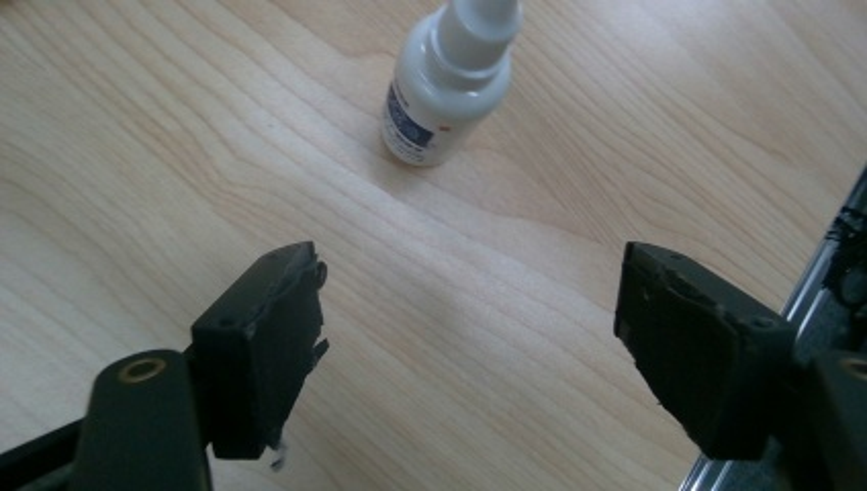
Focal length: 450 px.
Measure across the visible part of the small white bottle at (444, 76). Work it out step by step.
Physical size ≈ 2.9 cm
Opposite edges: (397, 65), (504, 92)
Size in the image = √((504 − 397)² + (92 − 65)²) = 110 px
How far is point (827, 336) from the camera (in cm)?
90.4
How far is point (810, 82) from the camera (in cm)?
21.1
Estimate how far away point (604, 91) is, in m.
0.18
